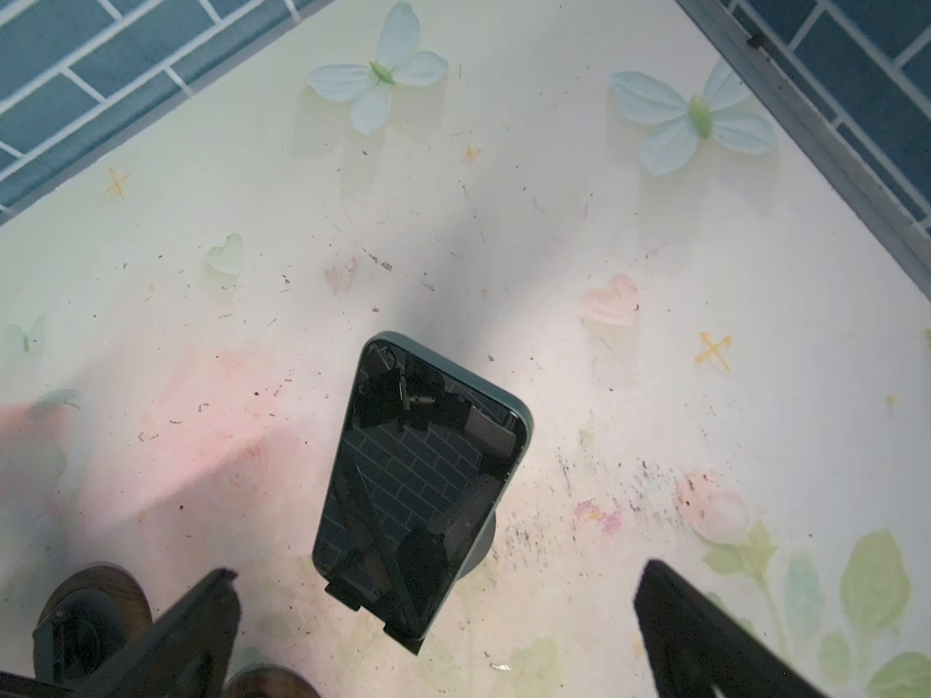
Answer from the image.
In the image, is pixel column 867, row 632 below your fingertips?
yes

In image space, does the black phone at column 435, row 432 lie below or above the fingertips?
above

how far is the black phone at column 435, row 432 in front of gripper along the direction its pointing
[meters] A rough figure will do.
0.06 m

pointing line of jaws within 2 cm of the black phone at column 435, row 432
yes

